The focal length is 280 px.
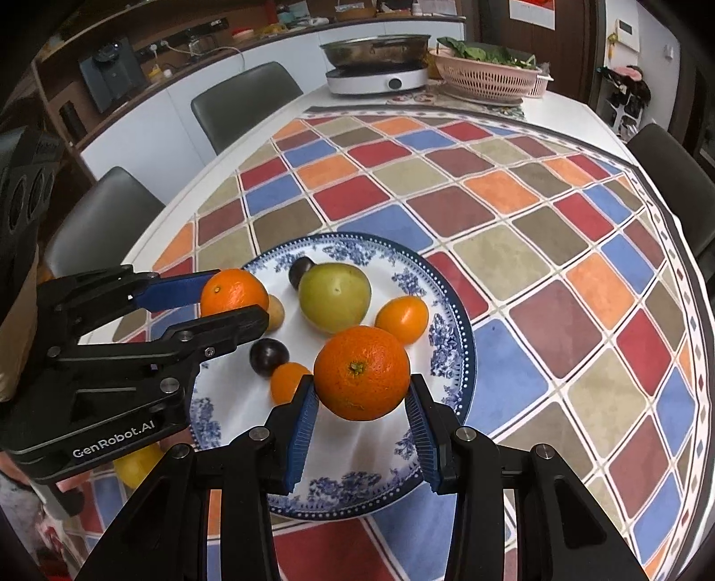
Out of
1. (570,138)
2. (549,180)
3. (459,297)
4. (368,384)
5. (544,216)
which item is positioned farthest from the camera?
(570,138)

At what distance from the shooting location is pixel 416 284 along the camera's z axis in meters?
0.197

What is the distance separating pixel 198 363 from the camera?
0.094 metres

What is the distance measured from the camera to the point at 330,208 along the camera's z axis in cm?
27.5

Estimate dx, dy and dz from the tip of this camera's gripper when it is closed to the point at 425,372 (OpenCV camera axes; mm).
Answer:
(39, 4, 38)

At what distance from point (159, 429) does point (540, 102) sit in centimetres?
85.5

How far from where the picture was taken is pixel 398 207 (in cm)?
26.0

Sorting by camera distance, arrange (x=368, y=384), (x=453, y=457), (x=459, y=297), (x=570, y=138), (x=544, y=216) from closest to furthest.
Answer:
1. (x=453, y=457)
2. (x=368, y=384)
3. (x=459, y=297)
4. (x=544, y=216)
5. (x=570, y=138)

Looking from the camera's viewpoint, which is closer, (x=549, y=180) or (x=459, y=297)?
(x=459, y=297)

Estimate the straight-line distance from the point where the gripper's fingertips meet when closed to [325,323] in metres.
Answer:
0.055

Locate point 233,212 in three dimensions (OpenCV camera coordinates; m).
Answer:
(-0.163, -0.121, 0.309)

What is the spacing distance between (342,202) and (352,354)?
218 mm

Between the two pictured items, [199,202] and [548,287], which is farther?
[199,202]

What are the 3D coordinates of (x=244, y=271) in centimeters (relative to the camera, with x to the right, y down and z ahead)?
(-6.4, -2.0, 14.0)

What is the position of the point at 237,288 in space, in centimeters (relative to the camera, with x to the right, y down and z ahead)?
(-6.3, -1.0, 13.0)

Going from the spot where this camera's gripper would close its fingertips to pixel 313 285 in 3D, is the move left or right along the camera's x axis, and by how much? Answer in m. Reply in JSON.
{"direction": "left", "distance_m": 0.031}

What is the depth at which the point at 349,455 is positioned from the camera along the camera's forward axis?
0.489ft

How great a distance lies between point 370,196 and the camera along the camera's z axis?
276 mm

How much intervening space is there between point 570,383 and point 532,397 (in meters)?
0.035

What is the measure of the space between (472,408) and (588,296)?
14.8 centimetres

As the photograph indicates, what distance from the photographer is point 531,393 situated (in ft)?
0.502

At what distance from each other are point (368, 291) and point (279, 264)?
99 mm

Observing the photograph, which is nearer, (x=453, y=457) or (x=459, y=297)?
(x=453, y=457)

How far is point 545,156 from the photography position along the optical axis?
0.293 metres

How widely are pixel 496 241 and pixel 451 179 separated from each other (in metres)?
0.103

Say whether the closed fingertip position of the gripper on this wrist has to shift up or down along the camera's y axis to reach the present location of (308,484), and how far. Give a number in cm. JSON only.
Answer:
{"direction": "down", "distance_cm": 6.9}

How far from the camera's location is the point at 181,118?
660mm
